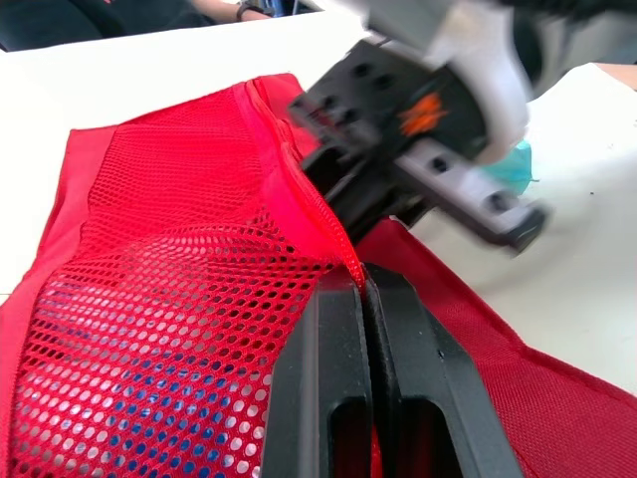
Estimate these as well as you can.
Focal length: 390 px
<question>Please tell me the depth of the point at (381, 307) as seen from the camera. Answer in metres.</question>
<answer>Its depth is about 0.070 metres.</answer>
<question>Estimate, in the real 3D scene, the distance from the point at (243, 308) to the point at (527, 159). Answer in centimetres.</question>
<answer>Around 15.0 centimetres, point to point.</answer>
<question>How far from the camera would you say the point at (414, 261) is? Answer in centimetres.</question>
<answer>It's roughly 15.6 centimetres from the lens.</answer>
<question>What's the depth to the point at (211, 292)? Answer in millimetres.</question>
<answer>Looks like 127 millimetres.</answer>
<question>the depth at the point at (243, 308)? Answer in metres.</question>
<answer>Around 0.118 metres.</answer>
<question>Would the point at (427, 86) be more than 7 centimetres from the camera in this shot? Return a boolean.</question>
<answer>true</answer>
